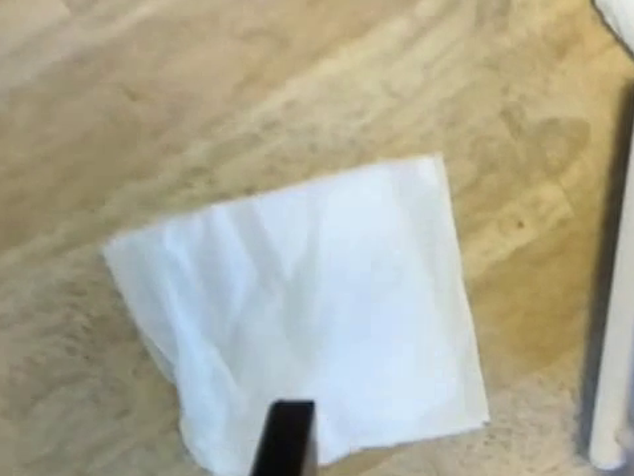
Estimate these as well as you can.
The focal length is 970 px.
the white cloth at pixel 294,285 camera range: 470 millimeters
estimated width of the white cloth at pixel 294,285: 155 millimeters
